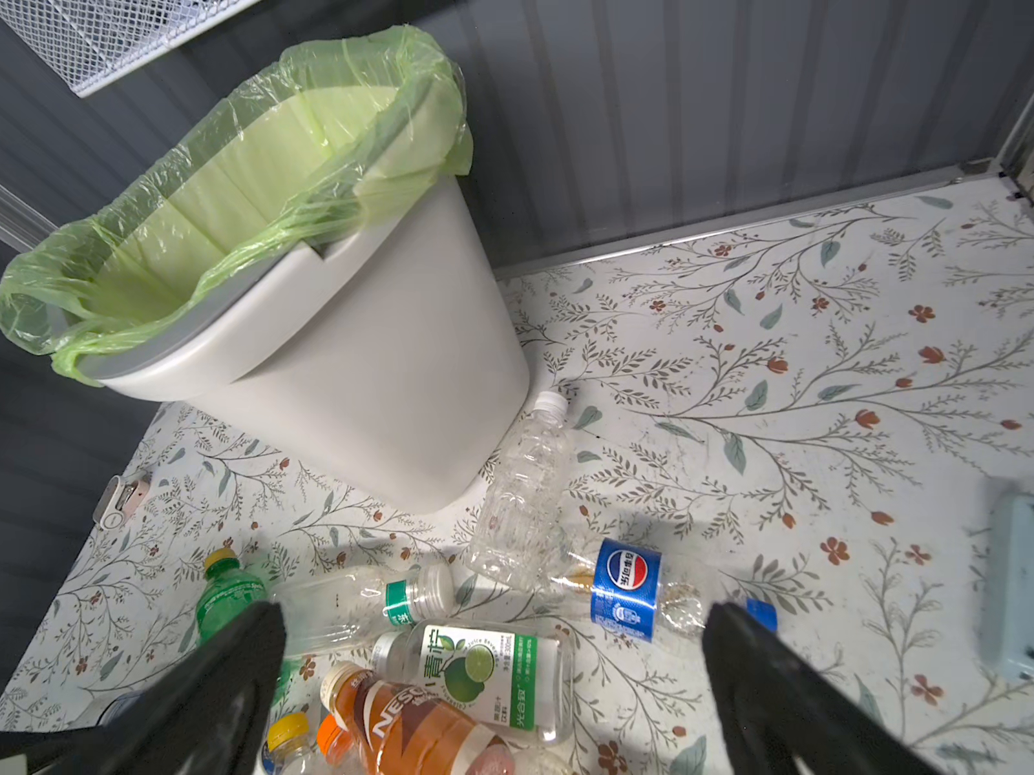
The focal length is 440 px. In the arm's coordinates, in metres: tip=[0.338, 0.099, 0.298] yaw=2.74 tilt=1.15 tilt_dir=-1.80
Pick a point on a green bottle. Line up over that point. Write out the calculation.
Green bottle: at (234, 588)
Where the gripper would land: (633, 697)
Offset right in the image ≈ -0.353 m
Offset up in the image ≈ 0.088 m
Image right, in the arm's axes = (cos(yaw), sin(yaw)) = (cos(2.74), sin(2.74)) = (-0.920, 0.391)
Image up, in the arm's axes = (-sin(yaw), cos(yaw)) = (-0.391, -0.920)
Move = offset right × image right + offset up × image up = -0.353 × (-0.920, 0.391) + 0.088 × (-0.391, -0.920) = (0.290, -0.219) m
New position = tip + move = (0.338, 0.099) + (0.290, -0.219) = (0.628, -0.120) m
Length of the move = √(0.290² + (-0.219)²) = 0.363 m
Lined up already (within 0.02 m)? 0.363 ≥ 0.02, so no
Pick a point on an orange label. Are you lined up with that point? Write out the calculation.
Orange label: at (420, 738)
Where the gripper would land: (633, 697)
Offset right in the image ≈ -0.114 m
Offset up in the image ≈ -0.020 m
Image right, in the arm's axes = (cos(yaw), sin(yaw)) = (cos(2.74), sin(2.74)) = (-0.920, 0.391)
Image up, in the arm's axes = (-sin(yaw), cos(yaw)) = (-0.391, -0.920)
Move = offset right × image right + offset up × image up = -0.114 × (-0.920, 0.391) + (-0.020) × (-0.391, -0.920) = (0.113, -0.026) m
New position = tip + move = (0.338, 0.099) + (0.113, -0.026) = (0.451, 0.073) m
Length of the move = √(0.113² + (-0.026)²) = 0.116 m
Lined up (within 0.02 m)? 0.116 ≥ 0.02, so no
